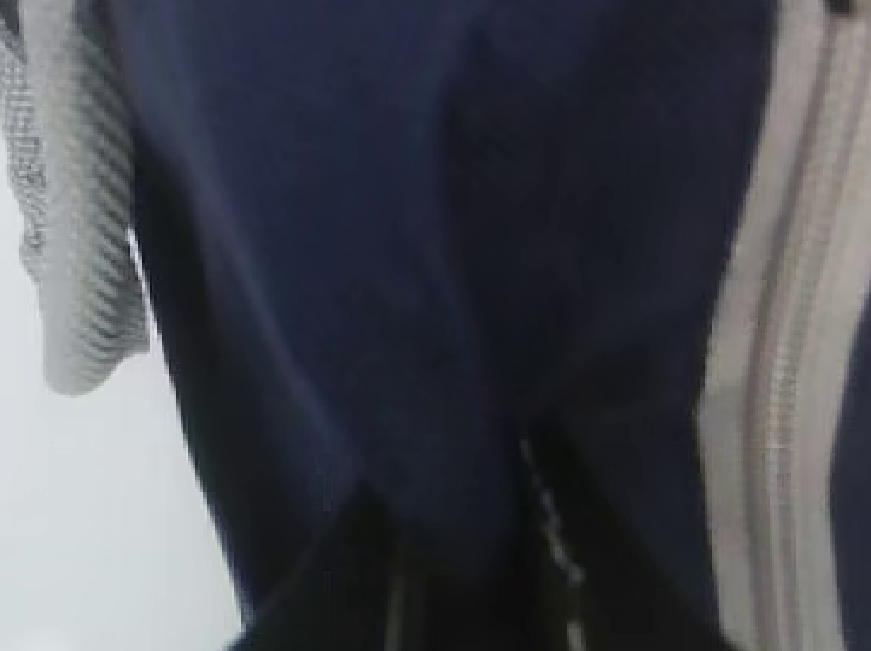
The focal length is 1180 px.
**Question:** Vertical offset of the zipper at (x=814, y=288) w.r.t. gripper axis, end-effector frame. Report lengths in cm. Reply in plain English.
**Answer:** In the wrist view, the vertical jog that puts the tool tip in line with the zipper at (x=814, y=288) is 2.9cm up.

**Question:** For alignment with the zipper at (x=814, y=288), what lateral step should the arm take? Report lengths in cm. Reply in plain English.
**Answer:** The left-right offset of the zipper at (x=814, y=288) with respect to the end effector is 2.9cm to the right.

